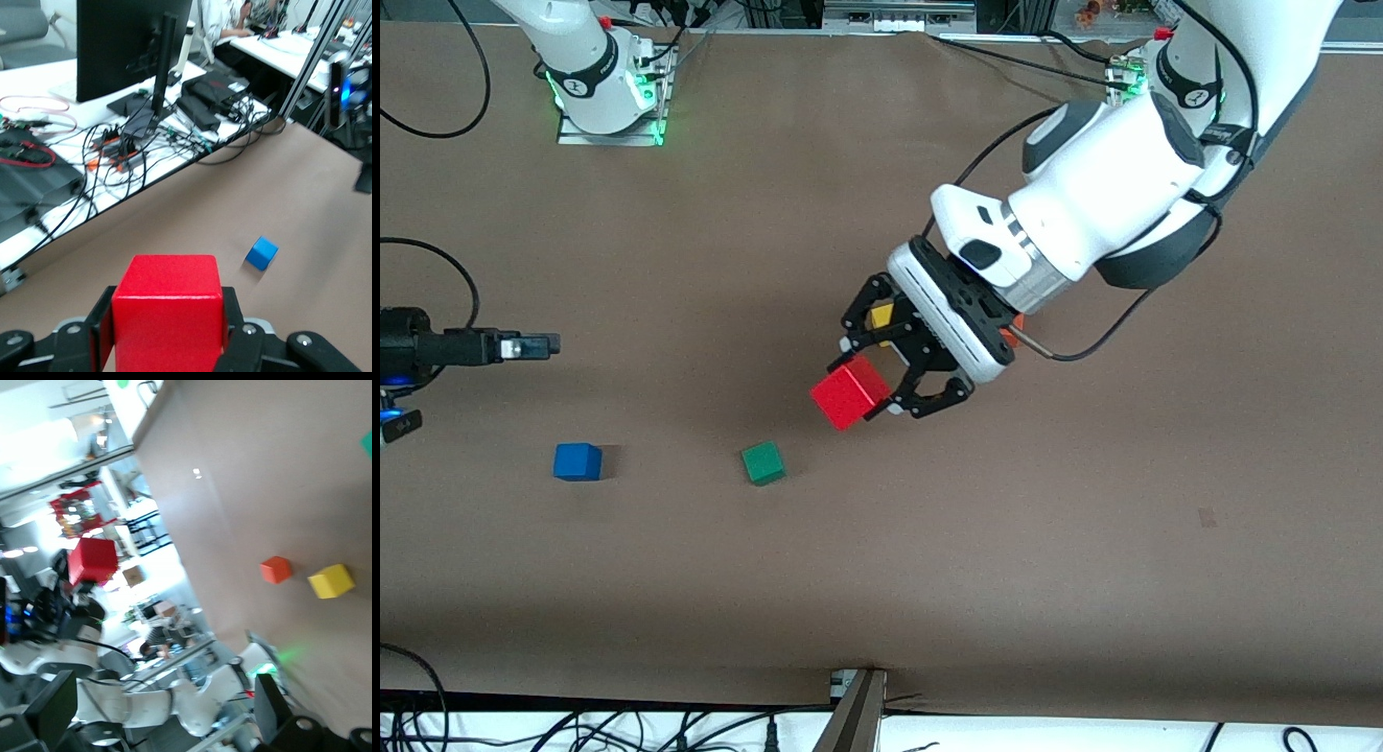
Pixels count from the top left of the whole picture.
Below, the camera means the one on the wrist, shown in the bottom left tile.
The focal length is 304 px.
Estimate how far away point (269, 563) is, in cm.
76.7
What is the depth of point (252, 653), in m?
1.172
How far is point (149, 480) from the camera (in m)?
1.569
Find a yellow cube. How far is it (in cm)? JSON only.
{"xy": [330, 582], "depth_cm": 57.7}
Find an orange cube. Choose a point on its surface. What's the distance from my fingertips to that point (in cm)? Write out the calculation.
Where the fingertips would meet: at (169, 679), depth ~ 16.4 cm
Orange cube: at (276, 569), depth ~ 75.1 cm
Ahead = object depth - fingertip depth = 75.1 - 16.4 = 58.7 cm
Right of the fingertips ~ 22.8 cm
Down from the fingertips ~ -5.8 cm
Total distance = sqrt(ahead**2 + right**2 + down**2) = sqrt(58.7**2 + 22.8**2 + (-5.8)**2) = 63.2 cm
